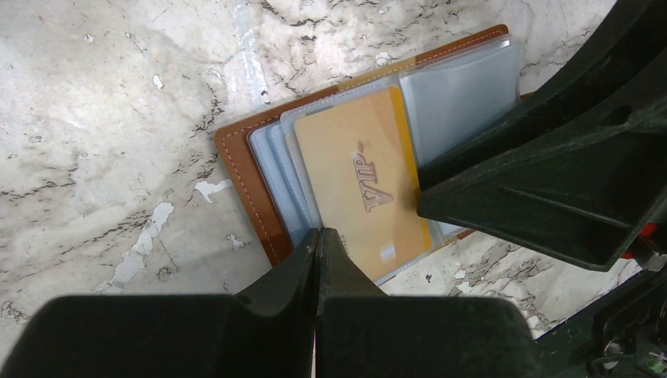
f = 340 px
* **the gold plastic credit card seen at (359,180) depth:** 6.0 inches
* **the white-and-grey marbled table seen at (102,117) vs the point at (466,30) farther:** The point at (466,30)
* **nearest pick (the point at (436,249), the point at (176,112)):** The point at (176,112)
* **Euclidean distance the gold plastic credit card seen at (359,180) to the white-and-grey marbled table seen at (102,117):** 4.0 inches
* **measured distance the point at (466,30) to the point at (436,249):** 4.7 inches
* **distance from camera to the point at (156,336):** 1.2 inches
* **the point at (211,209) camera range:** 5.6 inches
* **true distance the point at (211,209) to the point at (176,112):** 1.6 inches
